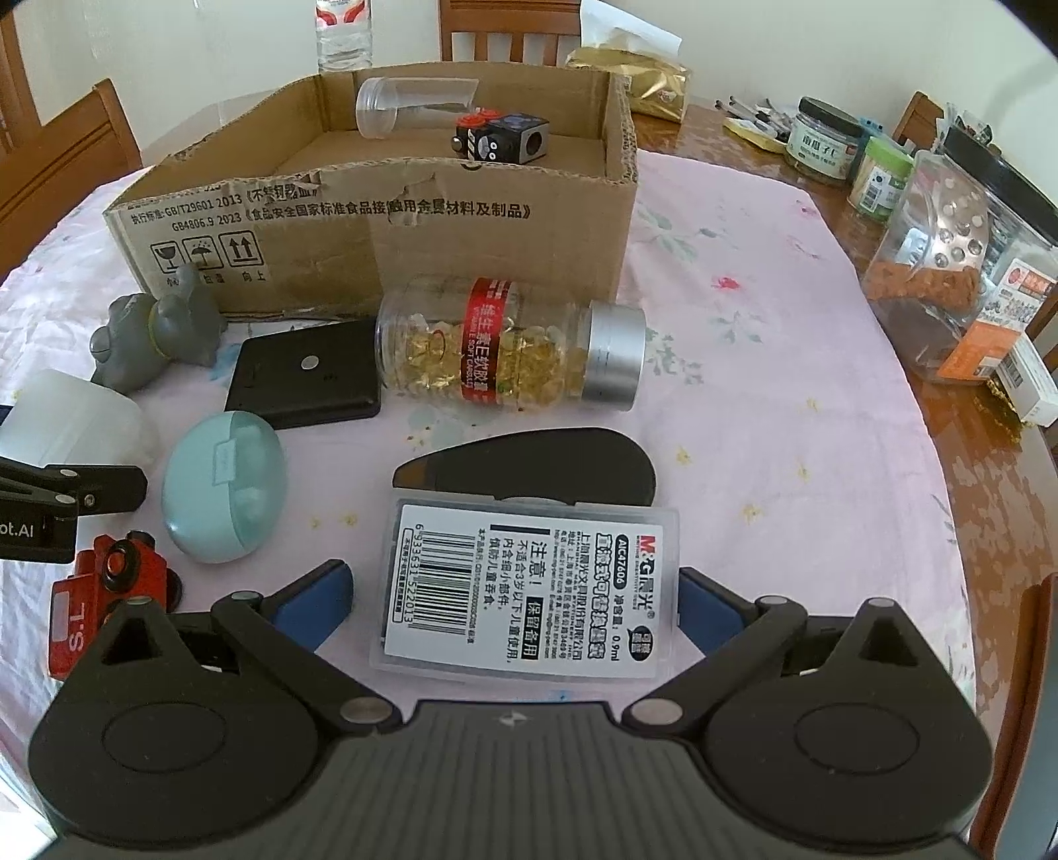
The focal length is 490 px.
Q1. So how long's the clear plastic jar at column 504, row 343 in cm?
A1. About 9.1 cm

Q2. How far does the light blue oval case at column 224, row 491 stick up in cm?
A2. About 2.2 cm

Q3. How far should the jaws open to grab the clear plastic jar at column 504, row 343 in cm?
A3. About 4.3 cm

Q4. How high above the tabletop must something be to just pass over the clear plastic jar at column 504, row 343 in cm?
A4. About 4.4 cm

